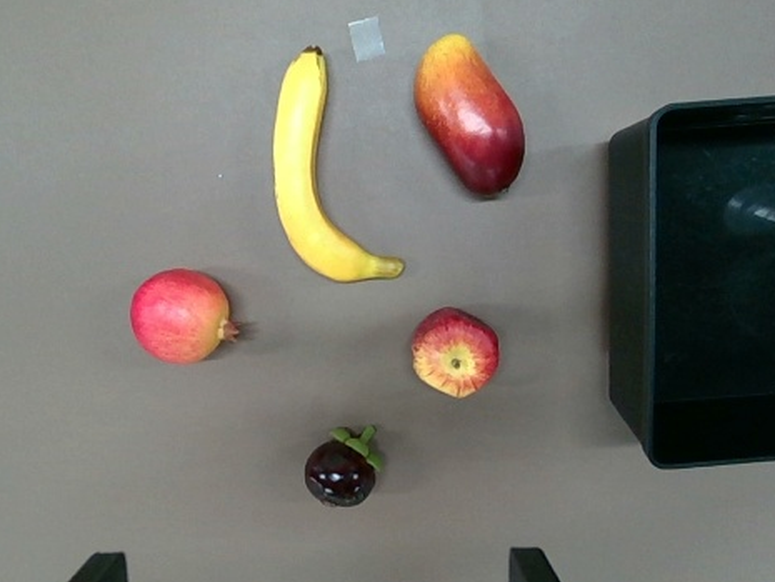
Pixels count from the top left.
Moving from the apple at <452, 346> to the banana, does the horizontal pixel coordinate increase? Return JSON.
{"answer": "no"}
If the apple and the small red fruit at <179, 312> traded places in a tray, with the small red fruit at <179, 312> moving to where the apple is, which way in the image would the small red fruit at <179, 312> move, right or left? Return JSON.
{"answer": "right"}
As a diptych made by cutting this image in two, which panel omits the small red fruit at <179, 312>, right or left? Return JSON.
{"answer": "right"}
